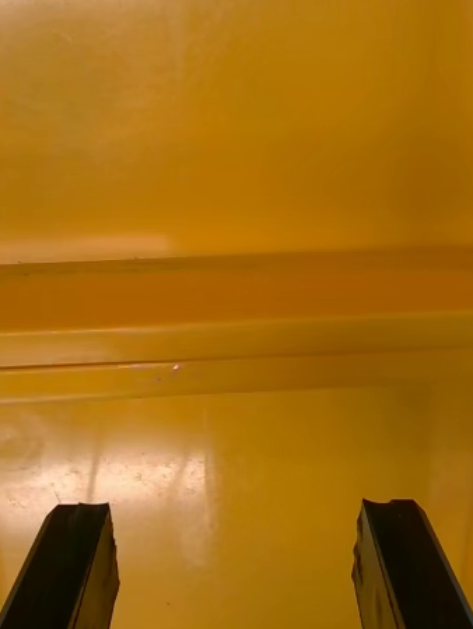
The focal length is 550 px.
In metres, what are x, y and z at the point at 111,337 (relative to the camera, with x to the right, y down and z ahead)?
(-0.046, 0.008, 0.204)

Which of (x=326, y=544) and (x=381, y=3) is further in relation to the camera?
(x=326, y=544)

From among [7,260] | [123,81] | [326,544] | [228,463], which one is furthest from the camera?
[326,544]

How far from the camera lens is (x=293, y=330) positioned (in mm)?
205

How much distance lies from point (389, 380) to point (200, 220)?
0.109 meters

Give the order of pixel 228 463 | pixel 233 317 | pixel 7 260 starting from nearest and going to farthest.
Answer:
pixel 233 317 < pixel 7 260 < pixel 228 463

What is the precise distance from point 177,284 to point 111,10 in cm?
11.7

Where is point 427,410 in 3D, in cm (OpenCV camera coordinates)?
(10.1, 5.0, 29.6)

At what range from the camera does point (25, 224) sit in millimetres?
250

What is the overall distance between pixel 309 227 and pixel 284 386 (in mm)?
81

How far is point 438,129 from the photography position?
23.9cm

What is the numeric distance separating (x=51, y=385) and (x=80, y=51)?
0.138 metres

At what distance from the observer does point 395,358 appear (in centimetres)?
21.1

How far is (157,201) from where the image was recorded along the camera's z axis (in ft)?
0.813

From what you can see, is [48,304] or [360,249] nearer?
[48,304]

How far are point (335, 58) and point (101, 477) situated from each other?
0.793ft

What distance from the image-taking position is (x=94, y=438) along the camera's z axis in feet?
0.972

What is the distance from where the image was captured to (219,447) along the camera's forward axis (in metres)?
0.300

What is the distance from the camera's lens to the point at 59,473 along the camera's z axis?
304 millimetres

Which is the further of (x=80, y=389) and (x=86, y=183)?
(x=86, y=183)

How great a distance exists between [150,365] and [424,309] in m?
0.105

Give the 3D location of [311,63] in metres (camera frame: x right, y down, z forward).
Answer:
(0.032, -0.108, 0.226)

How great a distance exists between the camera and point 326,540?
1.074ft
